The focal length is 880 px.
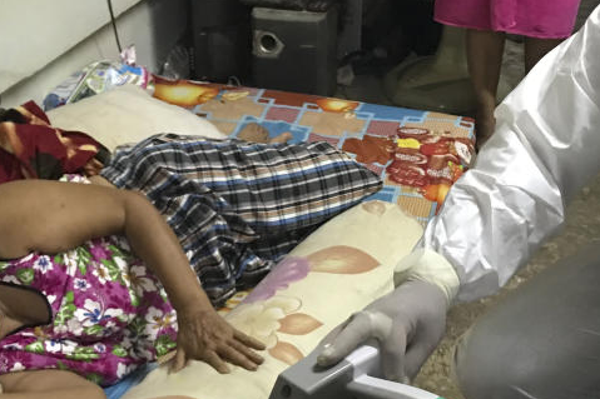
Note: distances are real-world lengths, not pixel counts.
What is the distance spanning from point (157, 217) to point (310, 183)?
35cm

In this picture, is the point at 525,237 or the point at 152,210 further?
the point at 152,210

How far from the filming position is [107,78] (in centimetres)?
217

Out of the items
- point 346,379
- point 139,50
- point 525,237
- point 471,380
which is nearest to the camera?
point 346,379

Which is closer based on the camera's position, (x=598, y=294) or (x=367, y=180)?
(x=598, y=294)

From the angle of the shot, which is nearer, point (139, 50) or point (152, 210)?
point (152, 210)

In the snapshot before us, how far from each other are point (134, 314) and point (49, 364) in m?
0.17

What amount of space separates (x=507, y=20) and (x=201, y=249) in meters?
1.22

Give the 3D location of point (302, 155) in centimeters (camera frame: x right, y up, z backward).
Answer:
(1, 9, -177)

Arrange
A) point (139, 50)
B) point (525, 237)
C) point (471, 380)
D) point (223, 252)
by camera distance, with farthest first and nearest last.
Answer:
point (139, 50)
point (223, 252)
point (471, 380)
point (525, 237)

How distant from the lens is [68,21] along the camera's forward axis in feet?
7.09

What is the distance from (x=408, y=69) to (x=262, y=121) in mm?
945

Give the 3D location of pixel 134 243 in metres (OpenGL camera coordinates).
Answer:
(-0.28, -0.08, -1.50)

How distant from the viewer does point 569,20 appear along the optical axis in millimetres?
2409

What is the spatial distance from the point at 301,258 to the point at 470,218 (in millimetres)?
523

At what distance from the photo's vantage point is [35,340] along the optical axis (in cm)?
141

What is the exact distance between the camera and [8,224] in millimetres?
1419

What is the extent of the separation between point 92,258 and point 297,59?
4.16ft

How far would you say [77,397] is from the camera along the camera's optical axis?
131cm

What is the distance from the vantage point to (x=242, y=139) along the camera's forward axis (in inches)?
80.6

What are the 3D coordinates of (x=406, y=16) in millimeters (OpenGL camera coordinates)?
(366, 621, -3052)

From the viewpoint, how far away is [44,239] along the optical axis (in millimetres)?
1421

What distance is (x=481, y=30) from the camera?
8.02 feet
